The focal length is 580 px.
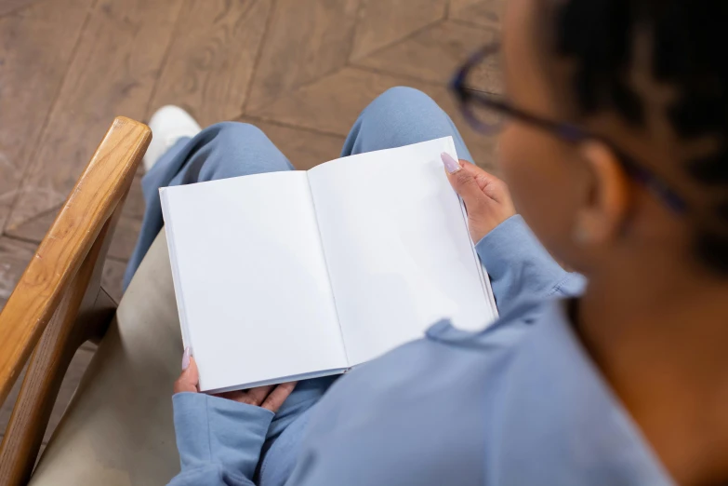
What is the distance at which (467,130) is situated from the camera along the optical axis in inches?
48.7

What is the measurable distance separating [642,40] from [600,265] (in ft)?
0.36

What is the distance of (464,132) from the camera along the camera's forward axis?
124 centimetres

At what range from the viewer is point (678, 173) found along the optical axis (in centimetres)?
23

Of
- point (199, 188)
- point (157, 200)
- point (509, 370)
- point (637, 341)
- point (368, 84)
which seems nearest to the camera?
point (637, 341)

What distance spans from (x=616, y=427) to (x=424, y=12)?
1.17 meters

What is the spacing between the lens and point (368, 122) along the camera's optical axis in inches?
33.5

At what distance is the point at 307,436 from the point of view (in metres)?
0.50

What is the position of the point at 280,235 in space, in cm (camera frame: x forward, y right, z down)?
(68, -10, -1)

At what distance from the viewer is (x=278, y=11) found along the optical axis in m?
1.27

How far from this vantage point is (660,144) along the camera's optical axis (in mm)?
232

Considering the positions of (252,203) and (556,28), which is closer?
(556,28)

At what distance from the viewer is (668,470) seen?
32 cm

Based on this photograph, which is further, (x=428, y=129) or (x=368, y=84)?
(x=368, y=84)

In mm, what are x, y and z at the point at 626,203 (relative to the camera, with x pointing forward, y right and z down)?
(251, 112, -17)

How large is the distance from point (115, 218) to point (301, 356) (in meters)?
0.26

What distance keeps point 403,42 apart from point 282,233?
76 cm

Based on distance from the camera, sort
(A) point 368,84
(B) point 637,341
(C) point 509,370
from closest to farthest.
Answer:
(B) point 637,341, (C) point 509,370, (A) point 368,84

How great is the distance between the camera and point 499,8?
1.33 meters

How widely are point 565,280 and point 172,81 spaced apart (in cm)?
91

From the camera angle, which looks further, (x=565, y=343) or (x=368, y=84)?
(x=368, y=84)

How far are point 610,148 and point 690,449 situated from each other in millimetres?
174

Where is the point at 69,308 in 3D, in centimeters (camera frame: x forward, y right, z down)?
(59, -30, 7)
